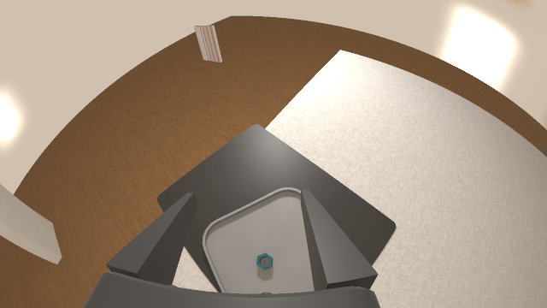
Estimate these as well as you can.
Which is closer: the surface at (199, 96), the tray at (259, 236)? Tell me briefly.
It looks like the tray at (259, 236) is nearer.
How far off is the nut at (261, 257) from whoever took this picture? Measure in m. Tell me briefly.
The depth is 0.32 m.
Which of these two is further from the camera: the surface at (474, 198), the surface at (95, 245)? Tell me briefly.
The surface at (95, 245), I'd say.
What's the camera depth reading for the surface at (146, 122)? Measure in m. Tell me briefly.
That's 2.10 m.
How much distance separates the camera from the surface at (269, 264)? Measure in m. Tell me briefly.
It's about 0.30 m away.
Say the depth of the surface at (149, 176). Measure in m. Tell me briefly.
Depth: 1.61 m.
From this vantage point, how far off is the surface at (289, 91)? Measure in m. Tell me briefly.
2.20 m from the camera.
